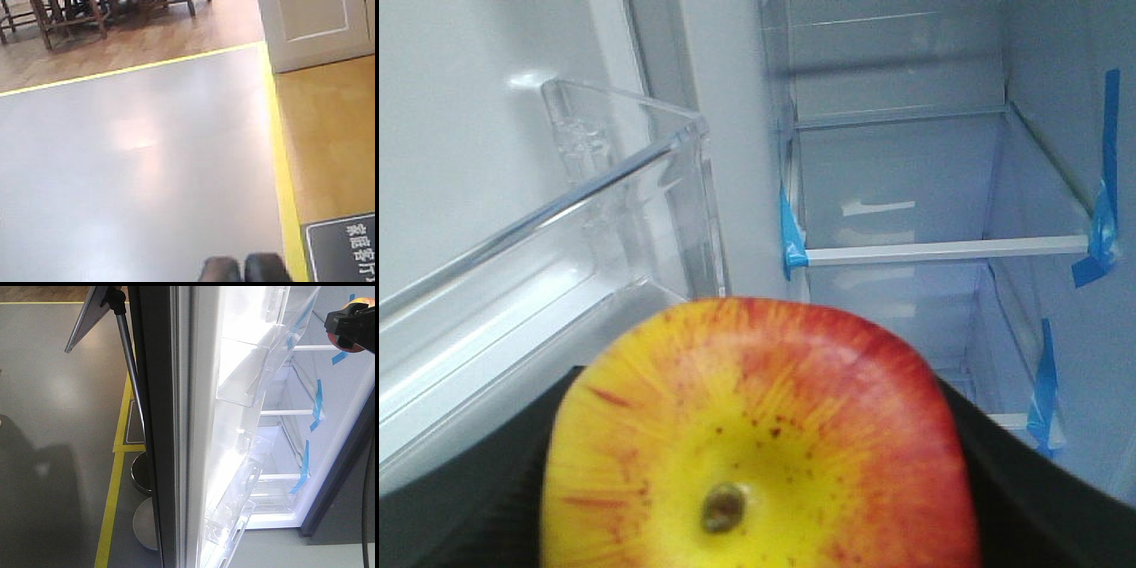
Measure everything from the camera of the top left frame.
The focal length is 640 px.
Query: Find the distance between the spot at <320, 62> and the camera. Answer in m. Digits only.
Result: 2.857
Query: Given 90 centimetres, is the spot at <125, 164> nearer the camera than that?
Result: no
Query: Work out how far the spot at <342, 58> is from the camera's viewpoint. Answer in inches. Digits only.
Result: 112.8
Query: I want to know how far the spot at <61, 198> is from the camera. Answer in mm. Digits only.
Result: 2233
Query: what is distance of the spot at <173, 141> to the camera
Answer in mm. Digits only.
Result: 2398
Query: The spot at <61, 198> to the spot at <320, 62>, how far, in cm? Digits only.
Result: 132.4
